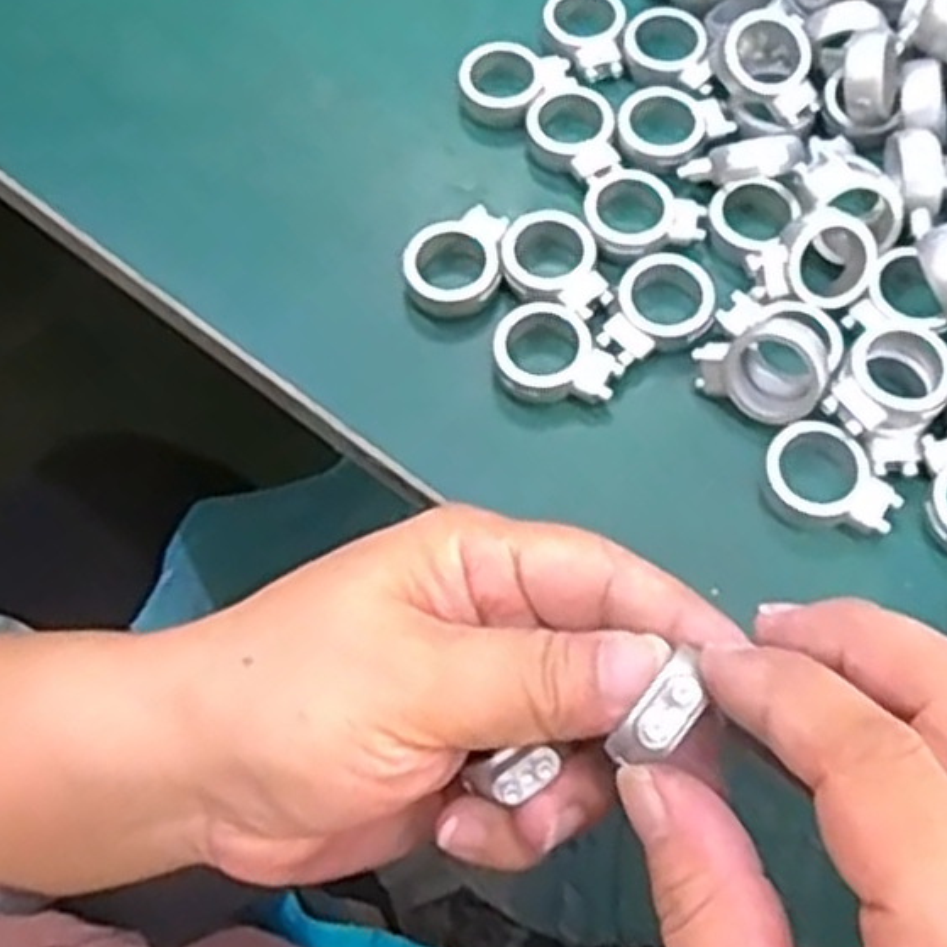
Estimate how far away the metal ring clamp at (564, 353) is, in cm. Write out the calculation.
Edges: (492, 364), (619, 365)
Real size ≈ 3.3 cm
Size in the image = √((619 - 492)² + (365 - 364)²) = 127 px
Focal length ≈ 1170 px
Distance from the camera = focal length × real size / size in the image = 1170 × 3.3 / 127 = 30.4 cm
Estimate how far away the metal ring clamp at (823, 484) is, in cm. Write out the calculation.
Edges: (765, 495), (898, 495)
Real size ≈ 3.3 cm
Size in the image = 898 - 765 = 133 px
Distance from the camera = focal length × real size / size in the image = 1170 × 3.3 / 133 = 29.0 cm
